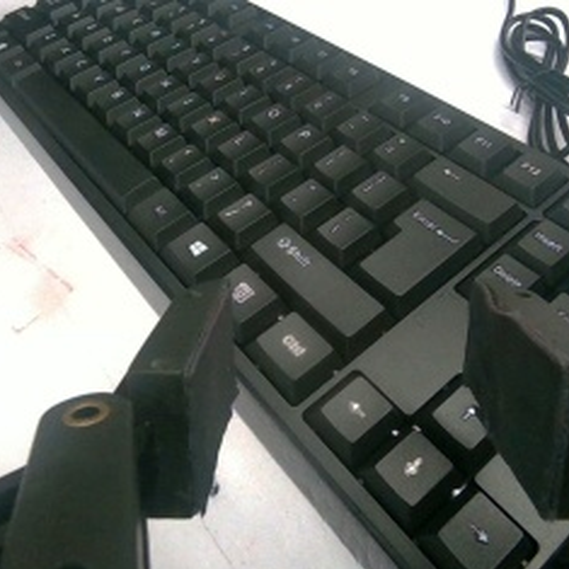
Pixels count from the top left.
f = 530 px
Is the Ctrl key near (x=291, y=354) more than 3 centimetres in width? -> No
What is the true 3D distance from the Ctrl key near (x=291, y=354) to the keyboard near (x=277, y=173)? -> Approximately 7 centimetres.
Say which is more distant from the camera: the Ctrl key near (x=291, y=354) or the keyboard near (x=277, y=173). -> I think the keyboard.
